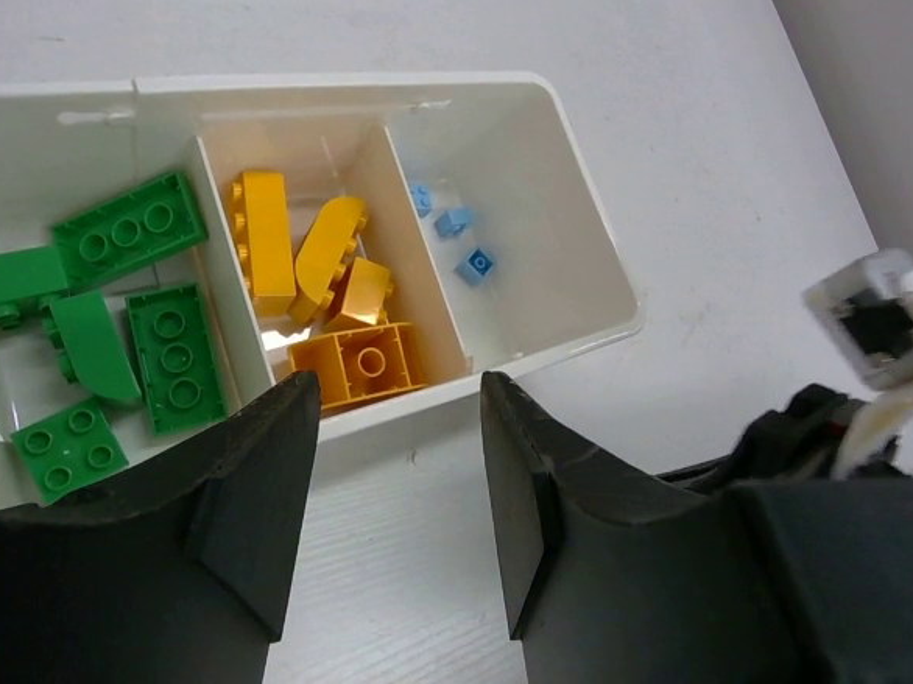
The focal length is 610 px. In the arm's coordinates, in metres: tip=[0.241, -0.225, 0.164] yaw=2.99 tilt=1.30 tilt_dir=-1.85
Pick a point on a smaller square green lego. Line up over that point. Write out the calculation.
Smaller square green lego: at (70, 451)
Spot straight below the gripper: (329, 434)
Error right in the picture ≈ -0.084 m
Error up in the picture ≈ -0.001 m
Picture right, in the arm's axes = (cos(yaw), sin(yaw)) = (cos(2.99), sin(2.99)) = (-0.989, 0.151)
Picture up, in the arm's axes = (-sin(yaw), cos(yaw)) = (-0.151, -0.989)
Move = error right * picture right + error up * picture up = -0.084 * (-0.989, 0.151) + (-0.001) * (-0.151, -0.989) = (0.083, -0.012) m
Target = tip + move = (0.241, -0.225) + (0.083, -0.012) = (0.324, -0.237) m
Distance to move = sqrt(0.083^2 + (-0.012)^2) = 0.084 m
Lined up to begin with (within 0.02 m)? 0.084 >= 0.02, so no
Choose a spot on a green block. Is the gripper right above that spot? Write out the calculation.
Green block: at (150, 223)
Spot straight below the gripper: (329, 434)
Error right in the picture ≈ -0.070 m
Error up in the picture ≈ 0.096 m
Picture right, in the arm's axes = (cos(yaw), sin(yaw)) = (cos(2.99), sin(2.99)) = (-0.989, 0.151)
Picture up, in the arm's axes = (-sin(yaw), cos(yaw)) = (-0.151, -0.989)
Move = error right * picture right + error up * picture up = -0.070 * (-0.989, 0.151) + 0.096 * (-0.151, -0.989) = (0.055, -0.106) m
Target = tip + move = (0.241, -0.225) + (0.055, -0.106) = (0.296, -0.331) m
Distance to move = sqrt(0.055^2 + (-0.106)^2) = 0.119 m
Lined up (within 0.02 m)? 0.119 >= 0.02, so no
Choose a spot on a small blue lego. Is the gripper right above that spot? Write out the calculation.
Small blue lego: at (479, 264)
Spot straight below the gripper: (329, 434)
Error right in the picture ≈ 0.105 m
Error up in the picture ≈ 0.124 m
Picture right, in the arm's axes = (cos(yaw), sin(yaw)) = (cos(2.99), sin(2.99)) = (-0.989, 0.151)
Picture up, in the arm's axes = (-sin(yaw), cos(yaw)) = (-0.151, -0.989)
Move = error right * picture right + error up * picture up = 0.105 * (-0.989, 0.151) + 0.124 * (-0.151, -0.989) = (-0.123, -0.107) m
Target = tip + move = (0.241, -0.225) + (-0.123, -0.107) = (0.118, -0.332) m
Distance to move = sqrt((-0.123)^2 + (-0.107)^2) = 0.163 m
Lined up (within 0.02 m)? 0.163 >= 0.02, so no
